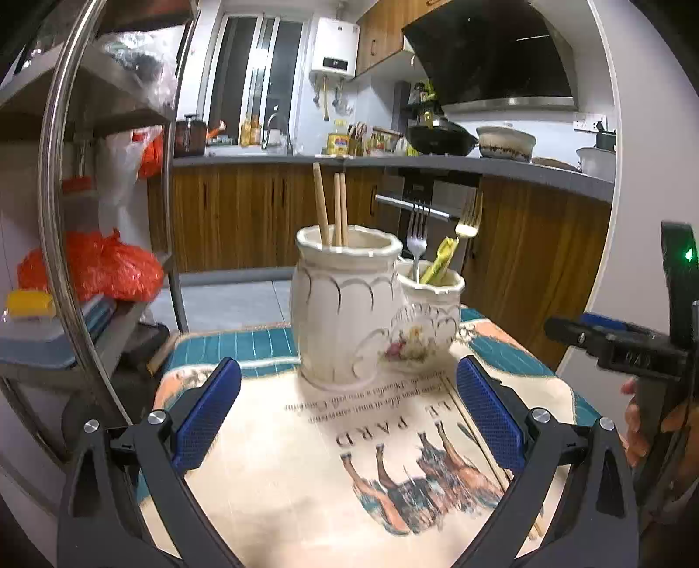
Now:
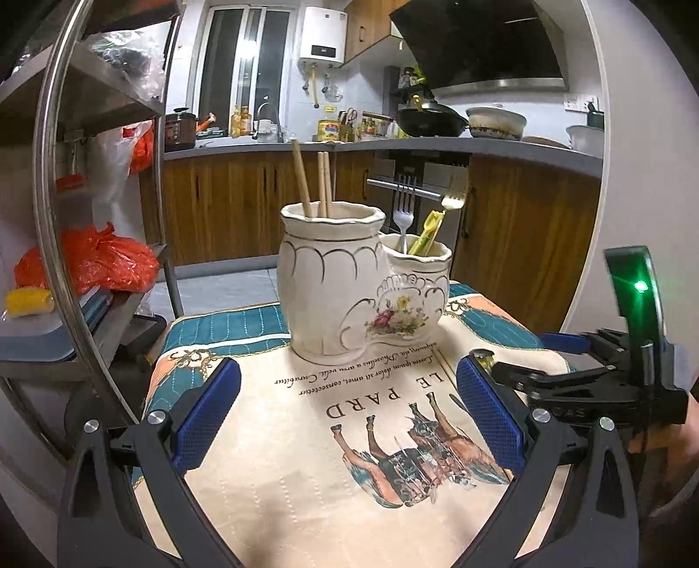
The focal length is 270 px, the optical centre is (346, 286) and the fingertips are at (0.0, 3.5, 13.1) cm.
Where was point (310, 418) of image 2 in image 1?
[320, 446]
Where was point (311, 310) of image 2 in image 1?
[325, 338]
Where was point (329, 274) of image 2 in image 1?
[344, 304]
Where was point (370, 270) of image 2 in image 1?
[385, 301]
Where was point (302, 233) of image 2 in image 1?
[319, 261]
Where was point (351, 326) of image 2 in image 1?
[364, 356]
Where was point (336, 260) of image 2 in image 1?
[353, 290]
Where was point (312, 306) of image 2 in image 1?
[325, 334]
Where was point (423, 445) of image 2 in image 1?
[432, 475]
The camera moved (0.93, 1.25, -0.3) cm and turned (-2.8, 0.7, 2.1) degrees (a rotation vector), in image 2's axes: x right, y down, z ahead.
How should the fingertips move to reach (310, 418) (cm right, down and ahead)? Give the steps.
Same point in image 1: (320, 446)
Lens distortion: noticeable, but triangulation still works here
With the camera's turn undone = (320, 446) rotated by (2.8, -0.7, -2.1) degrees = (323, 430)
Parallax in x = 323 - 310 = 13 px
Pixels from centre = 323 - 346 = -23 px
Depth = (focal length * move right - pixels from centre * move ahead) / parallax = (270 * 0.93 - (-23) * (-0.3)) / 13 = (251.1 - 6.9) / 13 = 244.2 / 13 = 18.8 cm
Right of the camera ~ -2.7 cm
Down from the camera ~ 10.1 cm
From the fingertips = (right, down, depth) - fingertips = (-2.7, 10.1, 18.8) - (0.0, 3.5, 13.1) = (-2.7, 6.6, 5.7) cm
Between the fingers? no
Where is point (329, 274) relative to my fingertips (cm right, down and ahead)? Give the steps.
Same point in image 1: (344, 304)
Lens distortion: small
With the camera's turn undone = (344, 304) rotated by (2.8, -0.7, -2.1) degrees = (341, 291)
Parallax in y = 291 - 274 = 17 px
Pixels from centre = 291 - 286 = 5 px
Depth = (focal length * move down - pixels from centre * move ahead) / parallax = (270 * 1.25 - 5 * (-0.3)) / 17 = (337.5 - (-1.5)) / 17 = 339 / 17 = 19.9 cm
Right of the camera = (x - centre x) * depth / focal length = (329 - 346) * 19.9 / 270 = -1.3 cm
Down from the camera = (y - centre y) * depth / focal length = (274 - 286) * 19.9 / 270 = -0.9 cm
From the fingertips = (right, down, depth) - fingertips = (-1.3, -0.9, 19.9) - (0.0, 3.5, 13.1) = (-1.3, -4.4, 6.8) cm
Between the fingers? no
